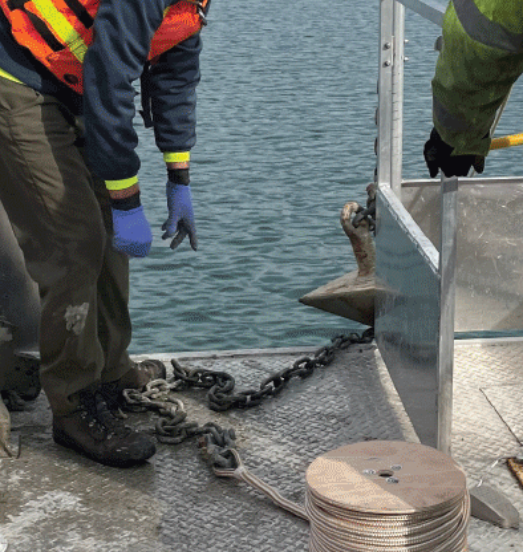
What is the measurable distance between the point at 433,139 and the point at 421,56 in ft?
52.6

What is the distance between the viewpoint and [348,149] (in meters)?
14.9

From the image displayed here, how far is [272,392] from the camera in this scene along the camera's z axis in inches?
174

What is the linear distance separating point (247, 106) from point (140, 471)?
13861 millimetres

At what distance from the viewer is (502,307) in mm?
4832

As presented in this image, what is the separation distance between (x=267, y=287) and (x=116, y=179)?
6.51 m

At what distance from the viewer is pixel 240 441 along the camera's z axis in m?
4.12

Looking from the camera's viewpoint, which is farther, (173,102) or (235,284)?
(235,284)

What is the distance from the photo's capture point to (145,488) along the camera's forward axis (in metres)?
3.84

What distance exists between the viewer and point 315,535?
3.09 m

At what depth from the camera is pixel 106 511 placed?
3.70 metres

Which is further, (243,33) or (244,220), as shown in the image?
(243,33)

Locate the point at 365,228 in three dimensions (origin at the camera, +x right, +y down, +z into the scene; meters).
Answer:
(0.39, -0.18, 4.81)

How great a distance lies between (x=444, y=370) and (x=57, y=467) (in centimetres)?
126

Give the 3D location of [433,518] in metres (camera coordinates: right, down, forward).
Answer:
(0.39, 0.55, 2.96)

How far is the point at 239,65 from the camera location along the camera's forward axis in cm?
2108

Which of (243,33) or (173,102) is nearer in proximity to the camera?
(173,102)

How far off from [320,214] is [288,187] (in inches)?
40.2

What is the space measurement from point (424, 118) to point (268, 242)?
5.14 meters

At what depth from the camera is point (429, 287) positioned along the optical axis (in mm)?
3557

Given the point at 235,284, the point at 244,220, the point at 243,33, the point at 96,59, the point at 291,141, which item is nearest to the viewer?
the point at 96,59

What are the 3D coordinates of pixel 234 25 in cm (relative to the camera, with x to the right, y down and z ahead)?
(-56, -519, 2679)

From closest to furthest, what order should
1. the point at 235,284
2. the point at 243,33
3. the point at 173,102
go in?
the point at 173,102 < the point at 235,284 < the point at 243,33
